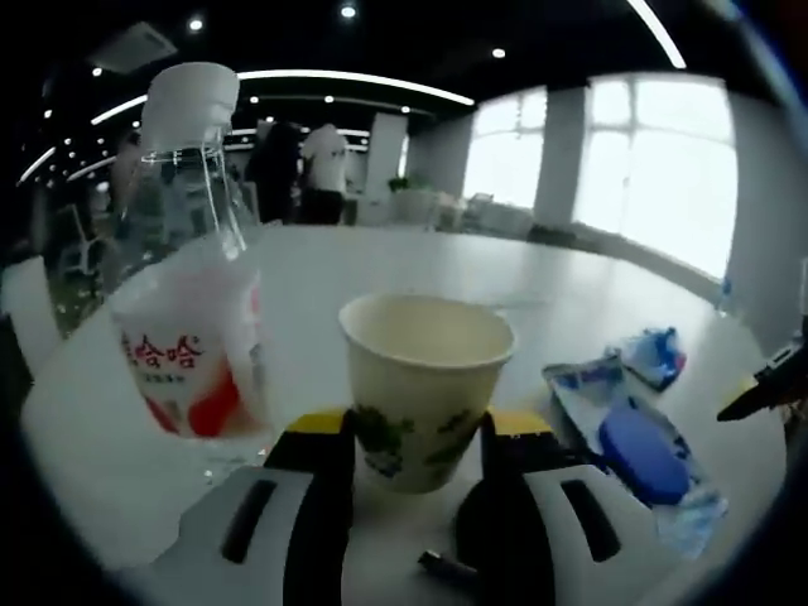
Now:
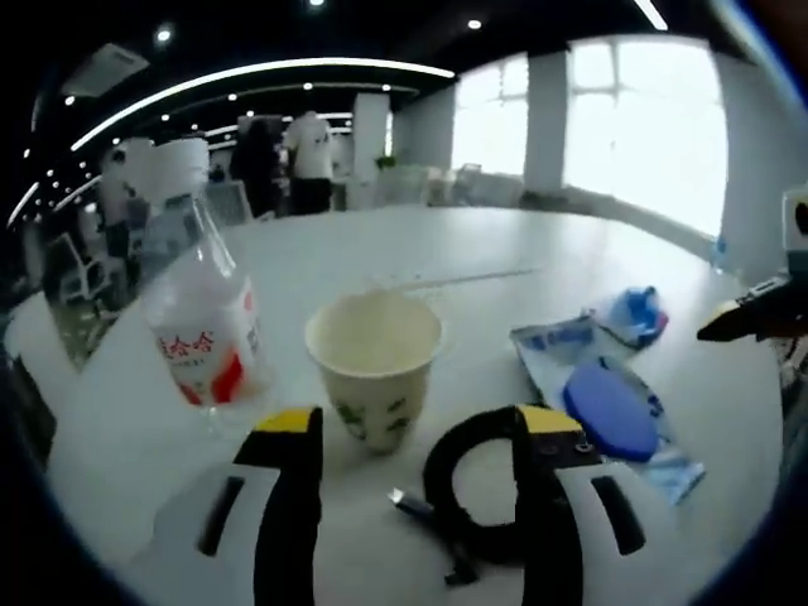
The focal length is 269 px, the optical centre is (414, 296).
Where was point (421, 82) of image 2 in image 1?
[439, 108]
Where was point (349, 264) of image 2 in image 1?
[362, 279]
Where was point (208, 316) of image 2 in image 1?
[201, 310]
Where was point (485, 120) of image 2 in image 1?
[500, 151]
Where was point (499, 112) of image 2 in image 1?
[514, 144]
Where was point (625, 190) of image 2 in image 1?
[634, 229]
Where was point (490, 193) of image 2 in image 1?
[500, 224]
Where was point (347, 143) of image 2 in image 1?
[362, 161]
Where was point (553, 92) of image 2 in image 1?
[570, 127]
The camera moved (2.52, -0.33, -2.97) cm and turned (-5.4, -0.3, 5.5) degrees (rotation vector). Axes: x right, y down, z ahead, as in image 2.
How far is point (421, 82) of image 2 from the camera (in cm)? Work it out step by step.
Same point in image 1: (439, 108)
Lens distortion: too large to triangulate
Depth ~ 406.0 cm
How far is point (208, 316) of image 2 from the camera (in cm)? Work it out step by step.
Same point in image 1: (201, 310)
Lens distortion: too large to triangulate
Depth ~ 8.2 cm
